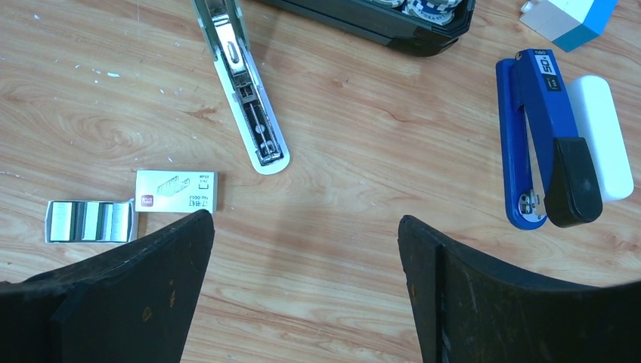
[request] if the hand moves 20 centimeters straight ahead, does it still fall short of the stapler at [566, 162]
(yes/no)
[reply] No.
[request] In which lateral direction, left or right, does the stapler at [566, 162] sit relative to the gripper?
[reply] right
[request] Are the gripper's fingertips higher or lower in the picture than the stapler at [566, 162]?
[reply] Lower.
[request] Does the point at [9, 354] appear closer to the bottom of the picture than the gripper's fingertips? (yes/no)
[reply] Yes.
